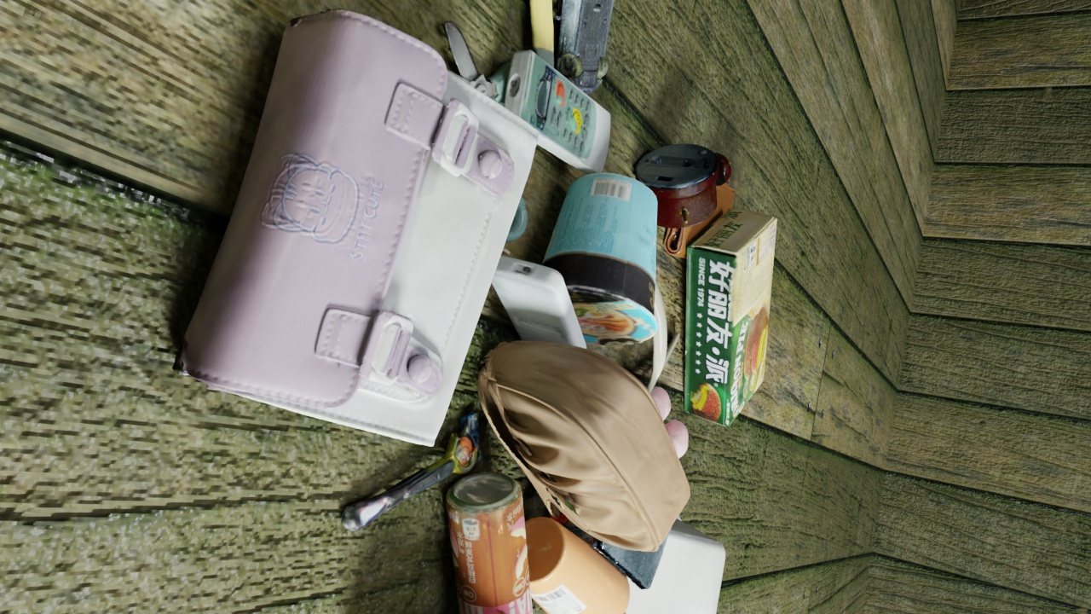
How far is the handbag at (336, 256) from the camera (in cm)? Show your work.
Edges: (421, 41), (297, 413)
Physical size parallel to the image plane ≈ 21.5 cm
Size in the image = √((421 − 297)² + (413 − 41)²) = 392 px
Focal length ≈ 780 px
Distance = focal length × physical size ÷ size in the image = 780 × 21.5 ÷ 392 = 42.8 cm
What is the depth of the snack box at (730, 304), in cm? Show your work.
Edges: (735, 209), (718, 423)
Physical size parallel to the image plane ≈ 25.6 cm
Size in the image = √((735 − 718)² + (423 − 209)²) = 215 px
Distance = focal length × physical size ÷ size in the image = 780 × 25.6 ÷ 215 = 92.9 cm
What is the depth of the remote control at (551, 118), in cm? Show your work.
Edges: (508, 75), (606, 155)
Physical size parallel to the image plane ≈ 10.0 cm
Size in the image = √((606 − 508)² + (155 − 75)²) = 127 px
Distance = focal length × physical size ÷ size in the image = 780 × 10.0 ÷ 127 = 61.4 cm
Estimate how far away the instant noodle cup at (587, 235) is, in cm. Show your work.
Edges: (599, 173), (599, 342)
Physical size parallel to the image plane ≈ 14.3 cm
Size in the image = 342 − 173 = 169 px
Distance = focal length × physical size ÷ size in the image = 780 × 14.3 ÷ 169 = 66.0 cm
